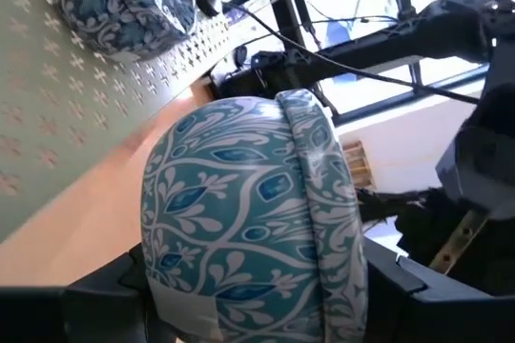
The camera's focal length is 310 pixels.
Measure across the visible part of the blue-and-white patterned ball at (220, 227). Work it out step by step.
Physical span ≈ 4.3 cm
Edges: (141, 237), (358, 212)
Span in pixels = √((358 - 141)² + (237 - 212)²) = 218 px
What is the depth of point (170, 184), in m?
0.06
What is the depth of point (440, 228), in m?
0.20
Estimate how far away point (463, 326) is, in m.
0.05
